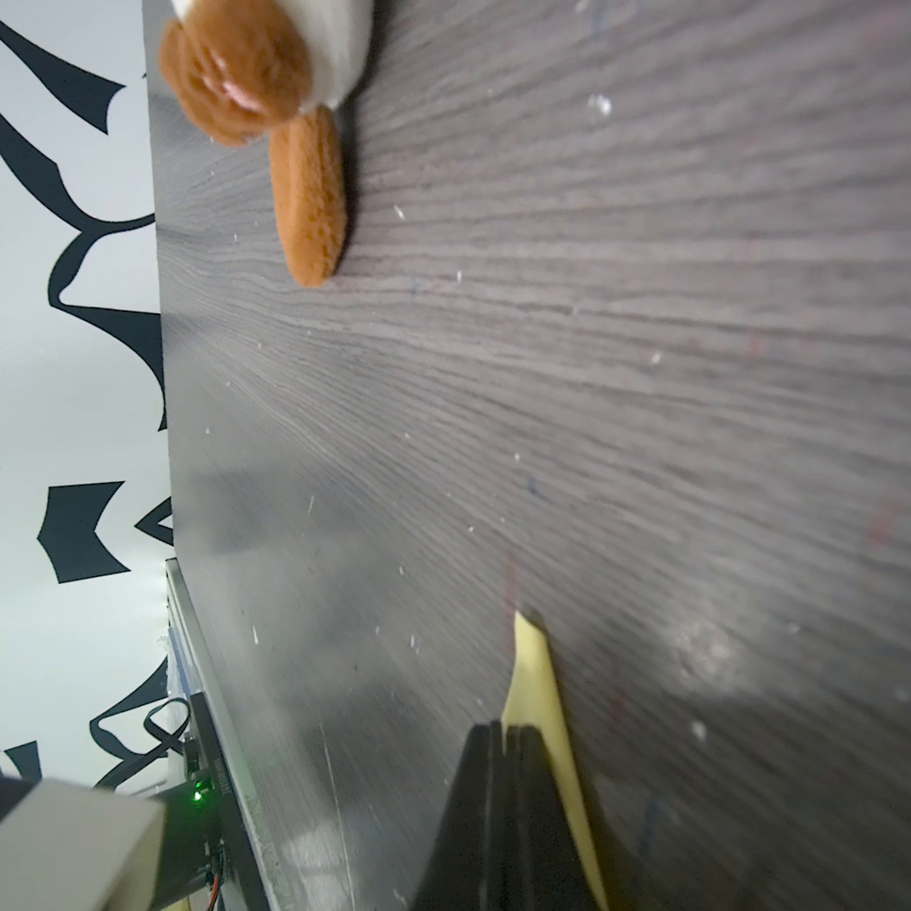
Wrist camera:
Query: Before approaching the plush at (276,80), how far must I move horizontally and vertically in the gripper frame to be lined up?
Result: It's 55 mm to the left and 107 mm up in the gripper's frame.
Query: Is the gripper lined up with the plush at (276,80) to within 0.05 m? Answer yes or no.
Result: no
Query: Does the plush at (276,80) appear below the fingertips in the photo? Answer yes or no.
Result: No.
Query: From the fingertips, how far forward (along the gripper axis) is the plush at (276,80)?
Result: The plush at (276,80) is 73 mm ahead.
